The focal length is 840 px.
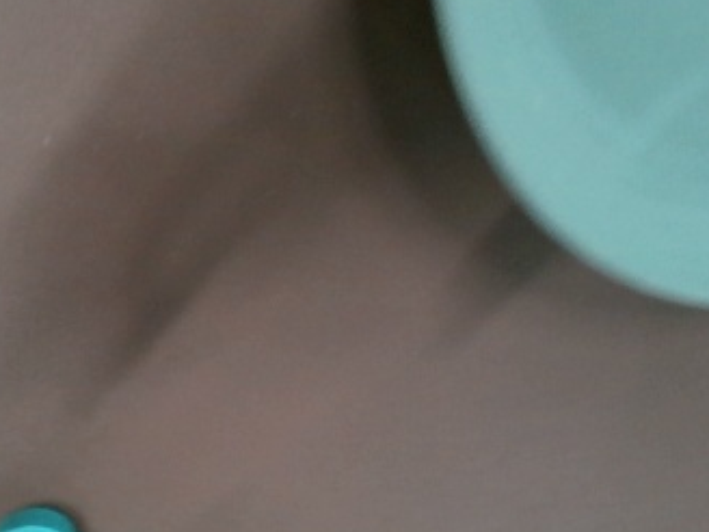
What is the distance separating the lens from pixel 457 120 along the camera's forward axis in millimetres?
202

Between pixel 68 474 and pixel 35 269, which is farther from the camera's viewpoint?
pixel 68 474

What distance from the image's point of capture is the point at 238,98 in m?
0.186

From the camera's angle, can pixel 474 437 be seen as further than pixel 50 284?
Yes

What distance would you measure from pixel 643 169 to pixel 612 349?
5.8 centimetres

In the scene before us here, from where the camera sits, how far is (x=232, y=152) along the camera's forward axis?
19.1 centimetres

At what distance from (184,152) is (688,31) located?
11.7cm

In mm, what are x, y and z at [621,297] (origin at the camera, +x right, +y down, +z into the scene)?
(71, 9, 236)

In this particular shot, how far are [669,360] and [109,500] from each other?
16.3 cm

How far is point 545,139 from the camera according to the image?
0.629 ft

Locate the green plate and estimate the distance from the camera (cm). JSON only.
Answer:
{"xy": [705, 20], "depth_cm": 20.2}

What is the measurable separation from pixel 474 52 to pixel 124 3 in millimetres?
72

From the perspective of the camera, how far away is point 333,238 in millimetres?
207

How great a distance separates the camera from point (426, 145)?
0.202 metres

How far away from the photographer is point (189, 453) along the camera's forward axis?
0.734 ft

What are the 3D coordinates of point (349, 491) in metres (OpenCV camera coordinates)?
(-0.002, 0.066, 0.244)

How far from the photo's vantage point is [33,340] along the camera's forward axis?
0.650ft

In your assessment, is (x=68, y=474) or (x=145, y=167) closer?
(x=145, y=167)
